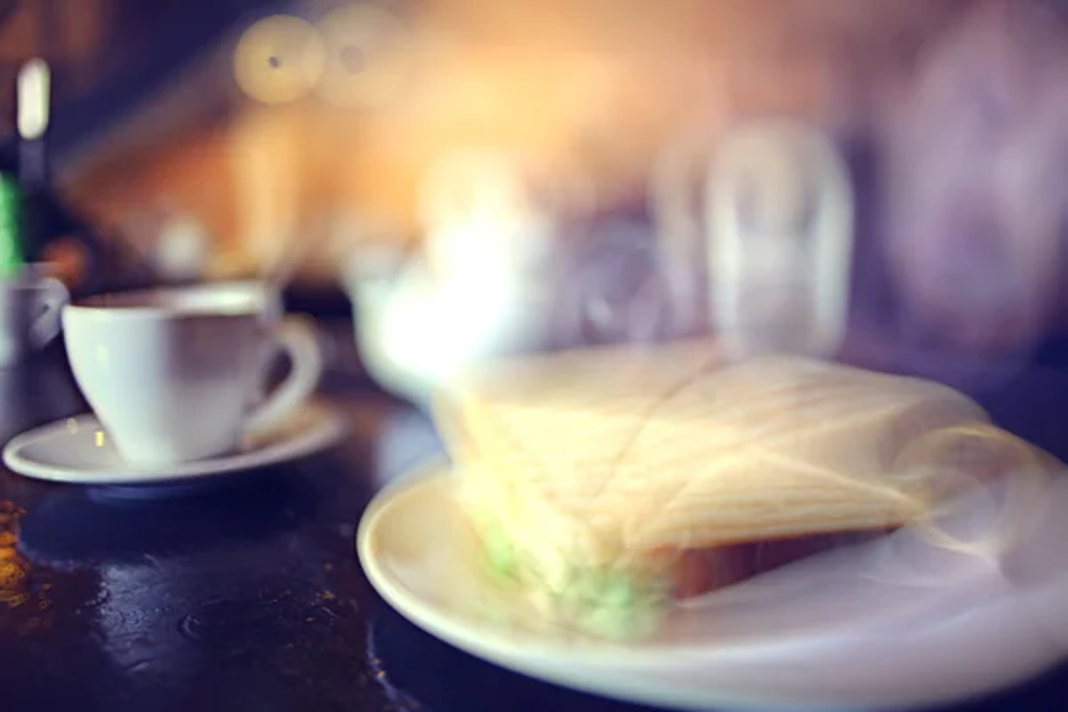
Question: Please report the distance between the lens and the cup handle located at (298, 376). (Unit: centimeters) Leave out the unit.
Answer: 60.1

Question: need distance the sandwich located at (696, 469) to the cup handle located at (298, 376)
(Unit: centimeters) Leave out the unit.
Answer: 21.5

Question: How far from the cup rim located at (177, 303) is the white coffee cup located at (187, 367)? (Unit: centimeters) Leave out the unit.
Answer: 7.9

Question: I'd like the distance from the camera to the white coffee cup located at (187, 367). (Unit: centimeters) Leave out the unit.
Answer: 54.0

